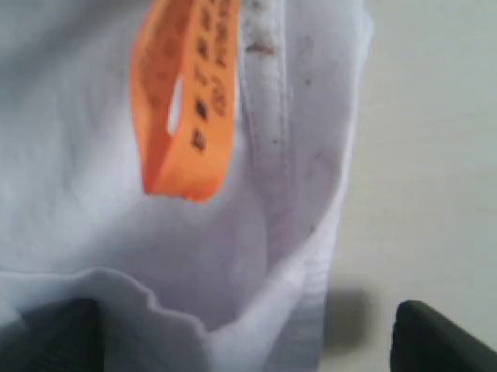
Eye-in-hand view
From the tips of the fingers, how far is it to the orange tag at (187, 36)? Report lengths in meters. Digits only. 0.076
